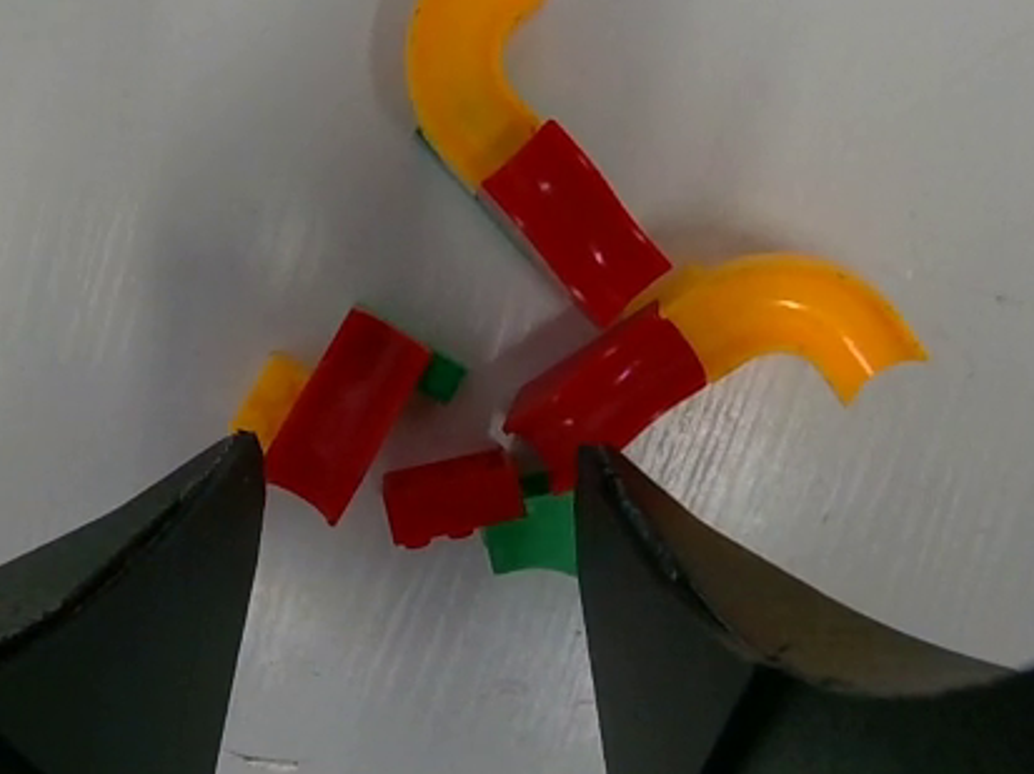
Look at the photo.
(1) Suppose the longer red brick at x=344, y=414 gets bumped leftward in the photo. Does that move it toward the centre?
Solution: No.
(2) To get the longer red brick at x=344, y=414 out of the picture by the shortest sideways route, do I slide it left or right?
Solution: Left.
